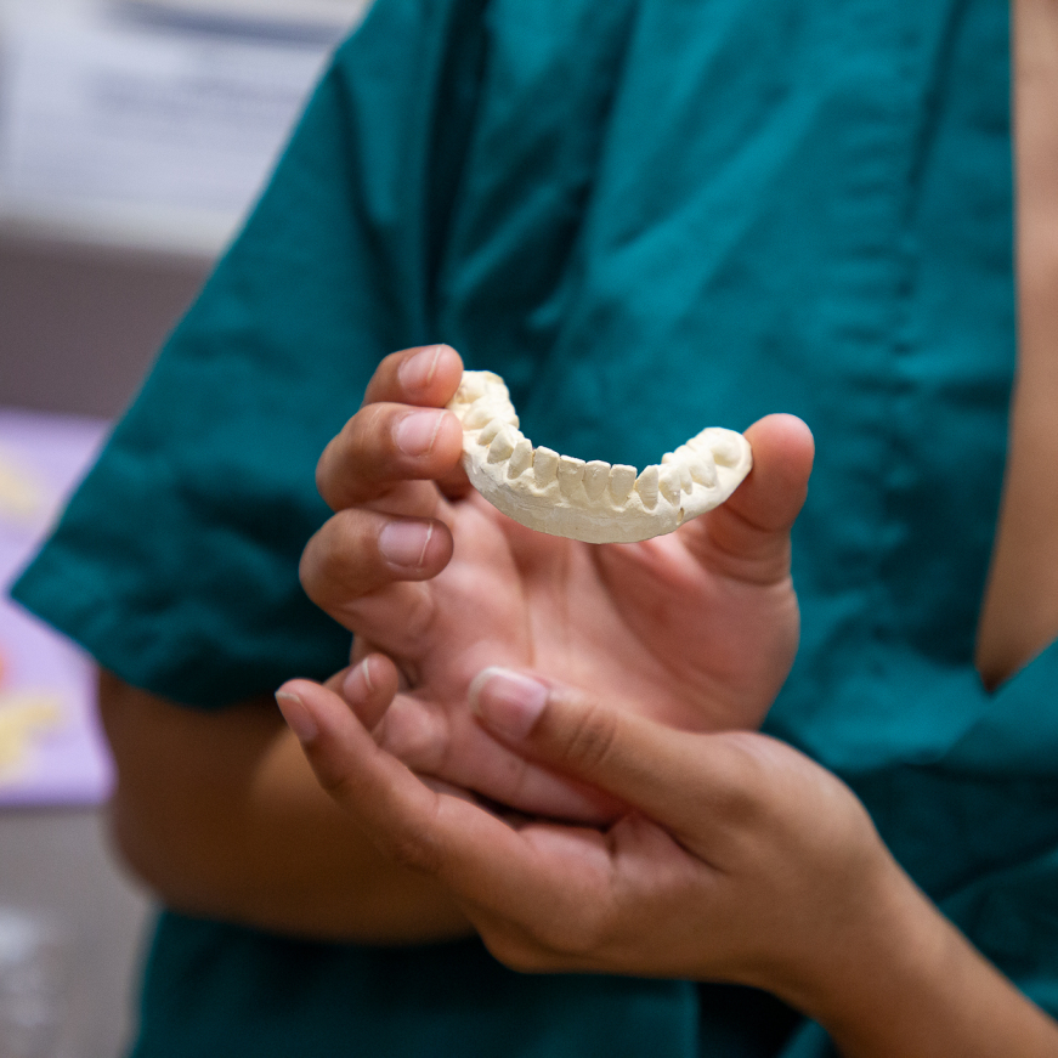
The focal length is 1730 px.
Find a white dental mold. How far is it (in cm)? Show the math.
Pixel: (590, 484)
Edges: (467, 452), (723, 499)
Span in pixels = sqrt((723 - 467)**2 + (499 - 452)**2) = 260 px
Actual span ~ 5.6 cm
Depth = focal length * actual span / span in pixels = 1730 * 5.6 / 260 = 37.3 cm
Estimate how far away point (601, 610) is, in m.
0.416
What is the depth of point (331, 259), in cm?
44.1
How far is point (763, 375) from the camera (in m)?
0.439
